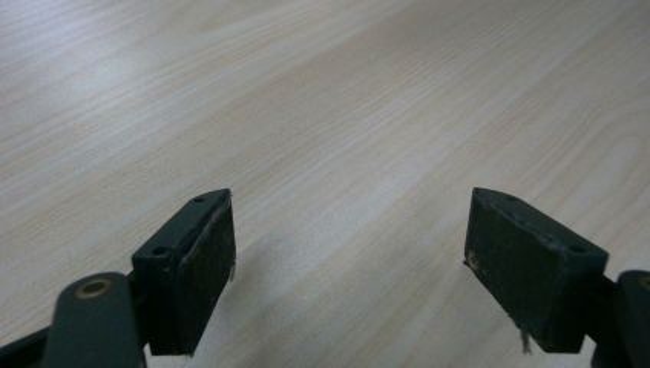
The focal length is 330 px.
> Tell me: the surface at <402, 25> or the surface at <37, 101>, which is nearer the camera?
The surface at <37, 101>.
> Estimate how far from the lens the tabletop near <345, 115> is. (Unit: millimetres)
148mm.
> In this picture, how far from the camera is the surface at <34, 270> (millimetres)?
109mm.
